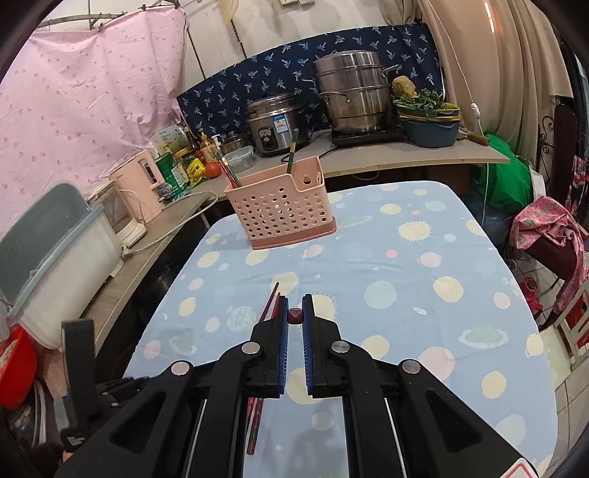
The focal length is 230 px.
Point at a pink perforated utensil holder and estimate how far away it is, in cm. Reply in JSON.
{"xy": [279, 208], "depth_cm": 42.7}
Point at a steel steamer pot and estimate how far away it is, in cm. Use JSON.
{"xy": [354, 85], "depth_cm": 62.0}
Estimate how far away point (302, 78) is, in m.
0.917
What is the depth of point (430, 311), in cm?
25.6
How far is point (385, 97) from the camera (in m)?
0.658
